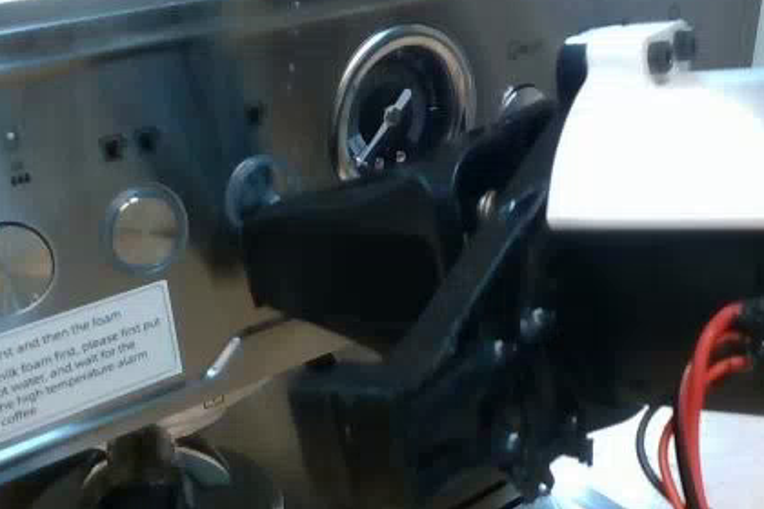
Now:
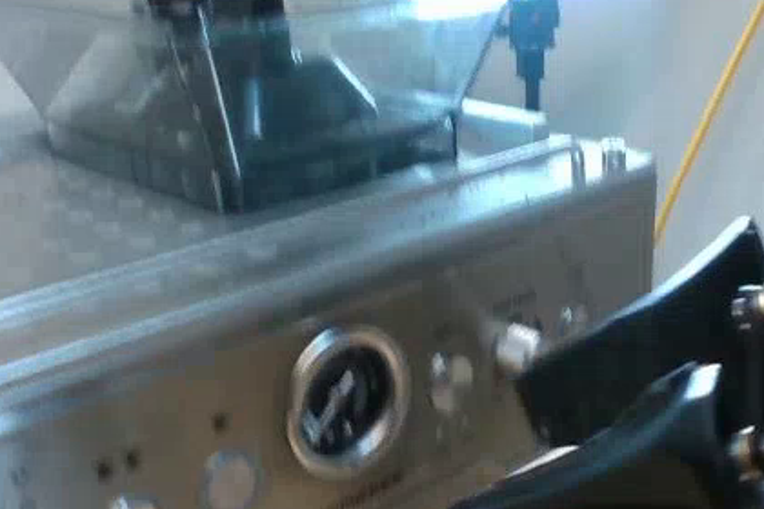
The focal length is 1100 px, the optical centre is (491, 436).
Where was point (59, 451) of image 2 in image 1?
[58, 115]
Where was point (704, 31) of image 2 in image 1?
out of view
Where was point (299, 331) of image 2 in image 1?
[352, 17]
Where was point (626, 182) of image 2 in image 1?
out of view
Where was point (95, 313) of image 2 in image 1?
out of view
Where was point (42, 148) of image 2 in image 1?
out of view
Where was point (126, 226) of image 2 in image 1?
out of view
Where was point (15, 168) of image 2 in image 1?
out of view
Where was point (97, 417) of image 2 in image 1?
[105, 79]
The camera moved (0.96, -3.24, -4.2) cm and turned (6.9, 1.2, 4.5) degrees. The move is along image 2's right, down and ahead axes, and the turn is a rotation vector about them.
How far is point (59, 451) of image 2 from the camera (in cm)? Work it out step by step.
Same point in image 1: (58, 115)
Lens distortion: small
Corrected for the turn = (58, 115) rotated by (-6.9, -1.2, -4.5) degrees = (24, 287)
Shift in y = 287 − 451 = -164 px
Pixels from centre = 287 − 436 = -149 px
Depth = (focal length × move down − pixels from centre × move ahead) / shift = (1100 × (-3.24) − (-149) × (-4.2)) / (-164) = (-3564 − 625.8) / (-164) = -4189.8 / (-164) = 25.5 cm
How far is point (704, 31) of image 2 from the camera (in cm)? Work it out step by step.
Same point in image 1: out of view, so can't triangulate
Depth by eye ≈ 137.2 cm
